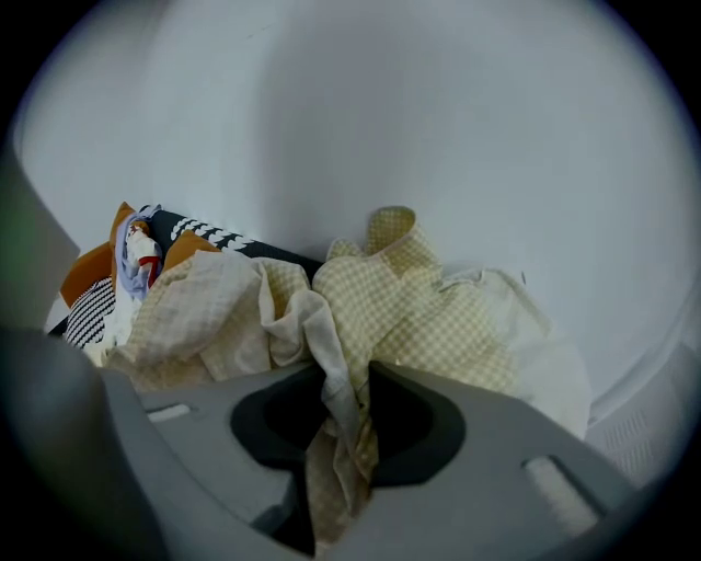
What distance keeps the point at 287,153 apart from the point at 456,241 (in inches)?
8.73

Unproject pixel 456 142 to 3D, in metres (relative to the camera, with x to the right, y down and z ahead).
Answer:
(0.094, -0.125, 0.109)

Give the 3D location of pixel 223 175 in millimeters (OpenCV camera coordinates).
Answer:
(-226, -184, 219)

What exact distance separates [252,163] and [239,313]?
0.22 metres

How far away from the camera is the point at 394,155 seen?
0.14 metres

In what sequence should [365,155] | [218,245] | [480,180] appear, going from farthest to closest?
[218,245] → [365,155] → [480,180]

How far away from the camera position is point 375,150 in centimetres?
13.9

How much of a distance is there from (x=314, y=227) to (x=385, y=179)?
0.10m

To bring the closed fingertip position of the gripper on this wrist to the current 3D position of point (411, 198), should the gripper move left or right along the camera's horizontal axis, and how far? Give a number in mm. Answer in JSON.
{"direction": "right", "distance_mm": 65}

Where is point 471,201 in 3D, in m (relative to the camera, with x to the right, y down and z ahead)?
(0.113, -0.076, 0.129)

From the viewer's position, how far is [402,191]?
0.15 meters

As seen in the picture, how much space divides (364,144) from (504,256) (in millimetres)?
185

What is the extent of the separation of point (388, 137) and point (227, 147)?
0.26 meters

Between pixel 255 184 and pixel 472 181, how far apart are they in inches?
10.78

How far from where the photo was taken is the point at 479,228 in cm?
13.7

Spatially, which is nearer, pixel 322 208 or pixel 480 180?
pixel 480 180

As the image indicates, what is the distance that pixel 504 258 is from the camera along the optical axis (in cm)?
13.7

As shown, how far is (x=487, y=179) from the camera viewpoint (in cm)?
11.3

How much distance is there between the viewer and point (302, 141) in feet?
0.51

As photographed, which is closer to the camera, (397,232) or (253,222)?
(397,232)

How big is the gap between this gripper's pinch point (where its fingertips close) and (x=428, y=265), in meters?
0.11

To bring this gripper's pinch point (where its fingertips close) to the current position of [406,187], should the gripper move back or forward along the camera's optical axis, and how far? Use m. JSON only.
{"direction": "forward", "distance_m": 0.040}

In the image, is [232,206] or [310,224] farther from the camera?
[232,206]

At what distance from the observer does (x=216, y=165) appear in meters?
0.21

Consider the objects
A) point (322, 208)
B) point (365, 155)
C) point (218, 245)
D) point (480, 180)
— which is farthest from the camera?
point (218, 245)

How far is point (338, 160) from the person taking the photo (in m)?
0.15

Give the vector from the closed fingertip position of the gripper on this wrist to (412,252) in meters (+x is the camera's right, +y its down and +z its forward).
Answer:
(0.058, -0.077, 0.030)
